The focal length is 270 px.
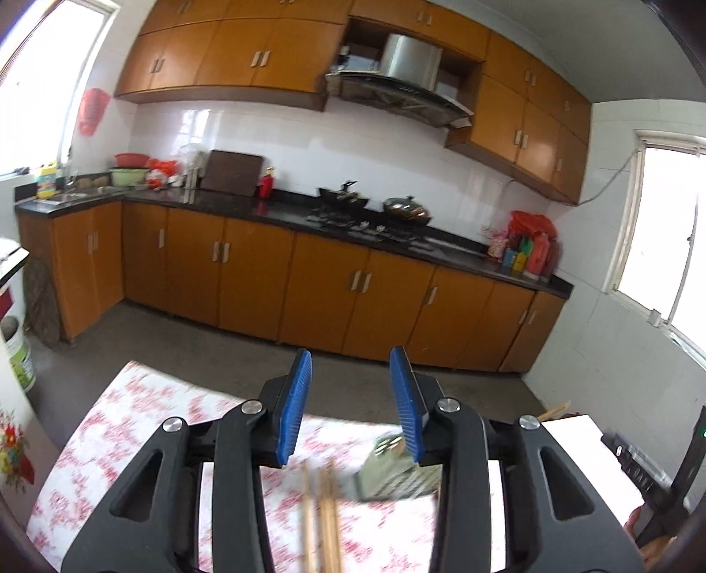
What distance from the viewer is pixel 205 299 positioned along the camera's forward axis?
141.8 cm

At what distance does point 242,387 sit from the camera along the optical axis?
1211 mm

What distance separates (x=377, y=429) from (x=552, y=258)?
6.543 feet

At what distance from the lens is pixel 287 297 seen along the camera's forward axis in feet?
4.738

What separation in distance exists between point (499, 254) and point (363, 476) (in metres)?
2.025

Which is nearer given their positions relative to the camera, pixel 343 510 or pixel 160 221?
pixel 343 510

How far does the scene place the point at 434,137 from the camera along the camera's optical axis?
1.685 m

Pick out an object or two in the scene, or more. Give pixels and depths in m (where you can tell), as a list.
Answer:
- red-and-white floral cloth (146,423): 0.289 m
- white appliance (11,273)
- pale green slotted utensil holder (397,478): 0.268 m
- black counter (283,212)

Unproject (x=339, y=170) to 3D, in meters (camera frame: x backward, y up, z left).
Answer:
(-1.741, 0.793, 0.087)

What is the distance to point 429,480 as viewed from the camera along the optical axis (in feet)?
0.952

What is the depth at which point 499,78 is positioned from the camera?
118.6 cm

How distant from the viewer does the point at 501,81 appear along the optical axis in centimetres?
119.5

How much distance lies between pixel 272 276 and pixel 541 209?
2227 millimetres

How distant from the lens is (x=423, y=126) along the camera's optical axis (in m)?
1.655

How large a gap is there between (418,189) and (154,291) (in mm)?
1904

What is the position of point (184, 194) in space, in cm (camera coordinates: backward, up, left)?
(-139.8, 57.5, 105.0)

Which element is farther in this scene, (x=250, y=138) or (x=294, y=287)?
(x=250, y=138)

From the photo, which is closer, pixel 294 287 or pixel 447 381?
pixel 294 287
